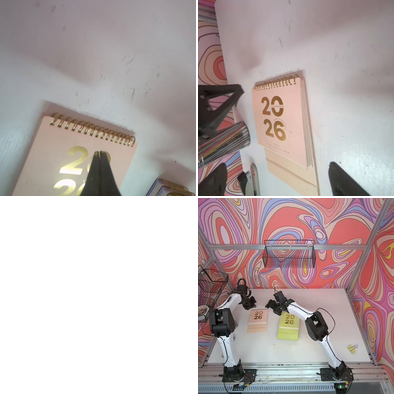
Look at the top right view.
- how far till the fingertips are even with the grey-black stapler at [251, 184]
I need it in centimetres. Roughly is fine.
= 17
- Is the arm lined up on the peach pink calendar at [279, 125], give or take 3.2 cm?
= No
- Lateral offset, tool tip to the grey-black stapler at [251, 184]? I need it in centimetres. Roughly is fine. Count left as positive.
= 9
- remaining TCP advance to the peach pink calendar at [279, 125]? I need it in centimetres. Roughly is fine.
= 14
